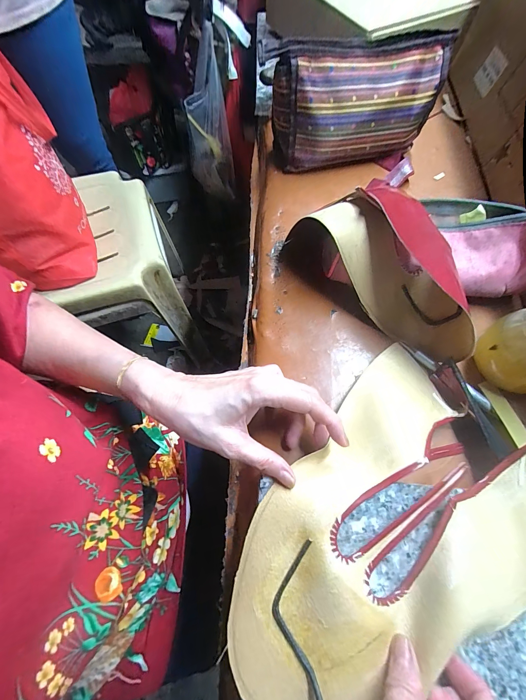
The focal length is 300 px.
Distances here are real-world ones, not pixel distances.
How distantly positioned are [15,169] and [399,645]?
728 millimetres

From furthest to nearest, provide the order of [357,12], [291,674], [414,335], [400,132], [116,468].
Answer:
[357,12], [400,132], [414,335], [116,468], [291,674]

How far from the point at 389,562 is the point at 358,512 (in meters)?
0.038

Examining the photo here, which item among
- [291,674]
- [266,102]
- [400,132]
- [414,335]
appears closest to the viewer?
[291,674]

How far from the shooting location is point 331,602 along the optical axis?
0.651ft

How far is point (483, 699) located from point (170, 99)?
130.9 cm

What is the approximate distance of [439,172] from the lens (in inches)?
16.63

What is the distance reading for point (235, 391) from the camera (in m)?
0.220

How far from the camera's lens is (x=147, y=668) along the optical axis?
31.1 centimetres

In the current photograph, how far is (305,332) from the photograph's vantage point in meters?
0.320

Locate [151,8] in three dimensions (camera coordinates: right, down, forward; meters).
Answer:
(-0.281, -0.857, 0.744)

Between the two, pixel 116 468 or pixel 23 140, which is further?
pixel 23 140

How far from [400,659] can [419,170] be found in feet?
1.717

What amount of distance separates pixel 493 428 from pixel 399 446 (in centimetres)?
10.0

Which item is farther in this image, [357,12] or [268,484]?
[357,12]

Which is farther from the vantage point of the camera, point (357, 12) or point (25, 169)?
point (357, 12)

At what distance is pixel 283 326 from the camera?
32.5 cm

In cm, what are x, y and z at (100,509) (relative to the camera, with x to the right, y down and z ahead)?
(-13.1, 12.8, 23.8)

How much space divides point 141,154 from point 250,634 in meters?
1.300

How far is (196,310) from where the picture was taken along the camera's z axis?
3.360ft

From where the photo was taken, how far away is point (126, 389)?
0.234 metres

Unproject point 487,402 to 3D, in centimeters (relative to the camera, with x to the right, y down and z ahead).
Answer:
(21.0, 4.9, 27.8)

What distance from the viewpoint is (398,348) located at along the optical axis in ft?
0.988
